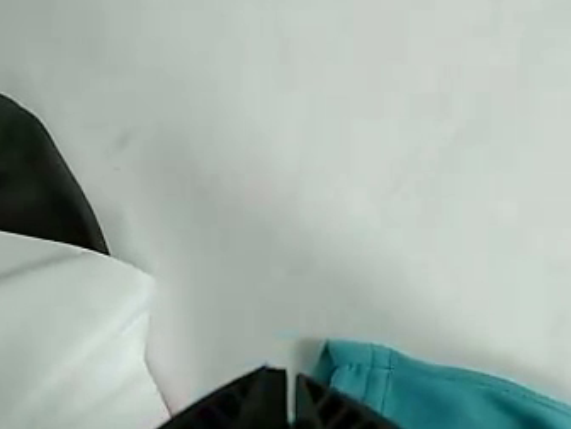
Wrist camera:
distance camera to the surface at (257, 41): 10.5 in
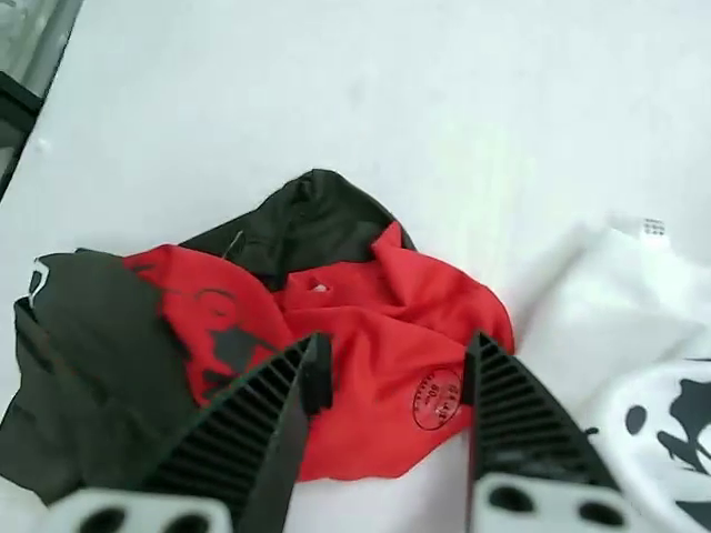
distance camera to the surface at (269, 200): 12.1 in
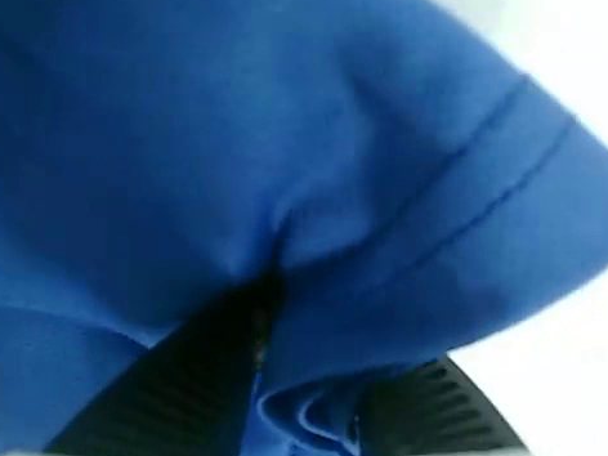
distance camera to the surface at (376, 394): 3.7 in
